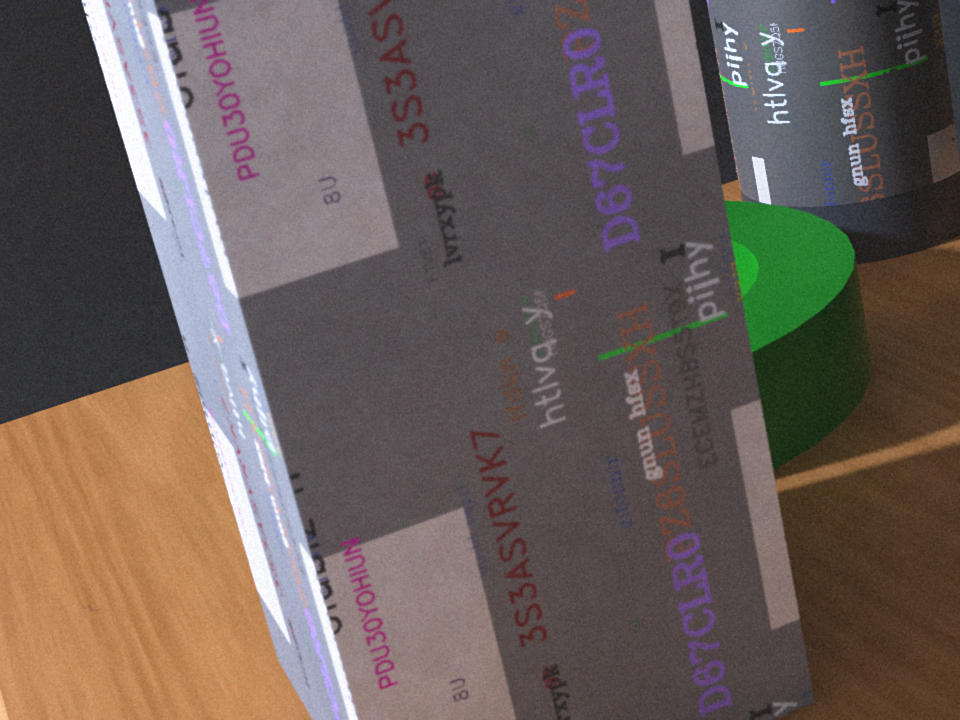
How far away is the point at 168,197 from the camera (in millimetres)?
257

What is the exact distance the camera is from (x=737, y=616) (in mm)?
263

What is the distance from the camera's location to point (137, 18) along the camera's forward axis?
0.751ft

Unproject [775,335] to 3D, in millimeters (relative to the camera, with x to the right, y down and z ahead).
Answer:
(54, -4, 342)

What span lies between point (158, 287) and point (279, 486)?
290mm

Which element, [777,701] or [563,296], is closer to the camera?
[563,296]

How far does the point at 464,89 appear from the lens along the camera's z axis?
0.228m

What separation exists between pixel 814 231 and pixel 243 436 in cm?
16.8

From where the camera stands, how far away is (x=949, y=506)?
1.045ft

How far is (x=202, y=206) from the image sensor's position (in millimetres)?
228

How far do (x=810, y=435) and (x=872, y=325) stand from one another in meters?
0.058

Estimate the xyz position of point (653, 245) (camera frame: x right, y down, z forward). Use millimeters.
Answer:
(23, -15, 242)

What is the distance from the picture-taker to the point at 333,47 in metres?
0.221

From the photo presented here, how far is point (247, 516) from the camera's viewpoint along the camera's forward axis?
0.957ft

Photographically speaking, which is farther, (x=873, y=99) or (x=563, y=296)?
(x=873, y=99)

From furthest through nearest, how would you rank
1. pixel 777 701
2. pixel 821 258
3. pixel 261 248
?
pixel 821 258
pixel 777 701
pixel 261 248

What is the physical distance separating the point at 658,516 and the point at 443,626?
0.108ft

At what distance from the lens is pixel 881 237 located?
432mm

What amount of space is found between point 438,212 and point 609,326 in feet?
0.095

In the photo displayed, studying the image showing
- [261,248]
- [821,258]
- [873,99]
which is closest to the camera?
[261,248]

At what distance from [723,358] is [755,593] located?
0.036 meters

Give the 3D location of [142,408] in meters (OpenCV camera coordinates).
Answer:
(-0.082, 0.012, 0.451)
